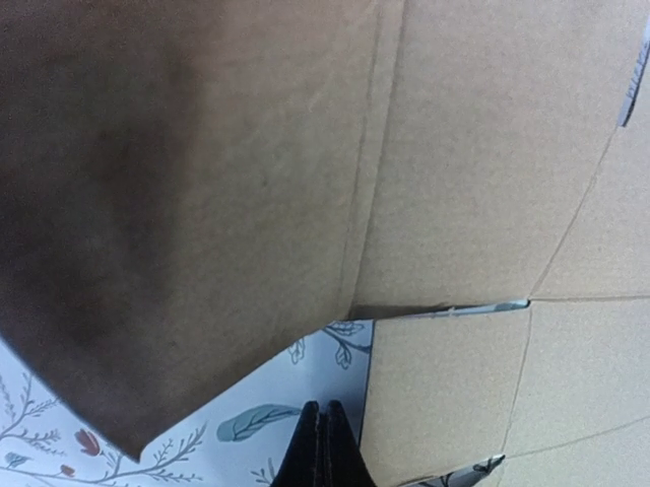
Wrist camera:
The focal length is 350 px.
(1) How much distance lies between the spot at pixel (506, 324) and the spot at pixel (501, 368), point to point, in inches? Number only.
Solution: 0.7
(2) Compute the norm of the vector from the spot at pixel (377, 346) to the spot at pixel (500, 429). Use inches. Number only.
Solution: 2.6
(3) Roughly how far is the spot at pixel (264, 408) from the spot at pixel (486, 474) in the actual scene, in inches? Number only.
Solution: 3.5
